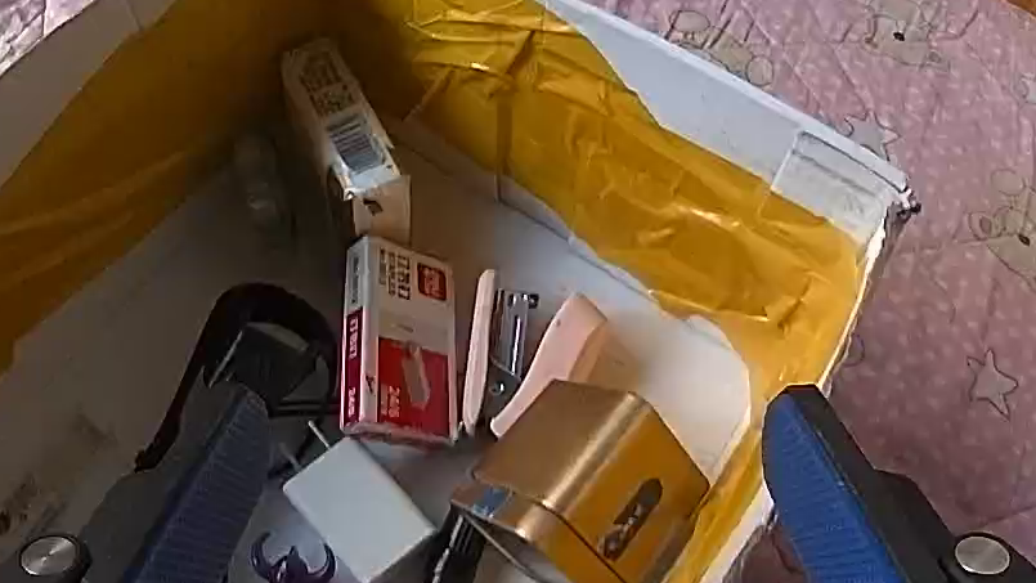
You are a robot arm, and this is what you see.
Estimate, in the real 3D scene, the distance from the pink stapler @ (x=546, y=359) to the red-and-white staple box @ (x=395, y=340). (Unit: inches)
2.0 in.

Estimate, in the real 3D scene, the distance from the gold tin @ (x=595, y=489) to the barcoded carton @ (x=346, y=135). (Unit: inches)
5.7 in.

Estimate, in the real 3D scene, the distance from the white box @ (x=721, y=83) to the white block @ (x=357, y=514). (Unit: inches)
6.5 in.

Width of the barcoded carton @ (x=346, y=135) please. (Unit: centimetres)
2.8 cm.

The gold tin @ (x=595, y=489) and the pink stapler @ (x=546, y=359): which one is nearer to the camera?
The gold tin.

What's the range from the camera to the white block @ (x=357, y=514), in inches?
8.9 in.

